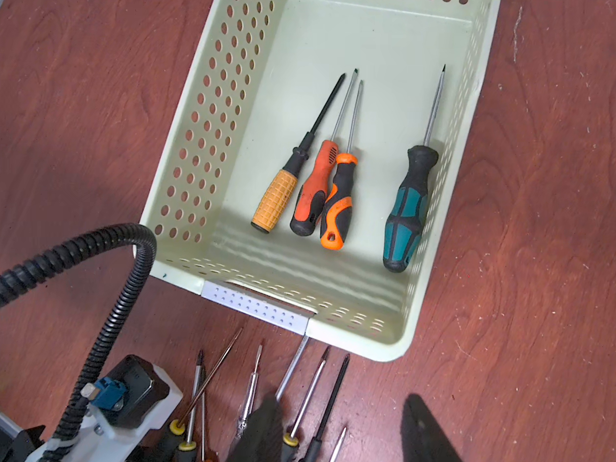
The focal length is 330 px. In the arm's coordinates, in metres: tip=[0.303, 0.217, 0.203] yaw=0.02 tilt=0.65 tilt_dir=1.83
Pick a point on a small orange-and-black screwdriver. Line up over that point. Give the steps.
Small orange-and-black screwdriver: at (313, 193)
Spot straight below the gripper: (372, 343)
Gap right in the picture ≈ -0.055 m
Gap up in the picture ≈ 0.108 m
Picture right, in the arm's axes = (cos(yaw), sin(yaw)) = (cos(0.02), sin(0.02)) = (1.000, 0.020)
Picture up, in the arm's axes = (-sin(yaw), cos(yaw)) = (-0.020, 1.000)
Move = gap right * picture right + gap up * picture up = -0.055 * (1.000, 0.020) + 0.108 * (-0.020, 1.000) = (-0.057, 0.107) m
Target = tip + move = (0.303, 0.217) + (-0.057, 0.107) = (0.246, 0.324) m
Distance to move = sqrt((-0.057)^2 + 0.107^2) = 0.121 m
Lined up already (within 0.02 m)? 0.121 >= 0.02, so no
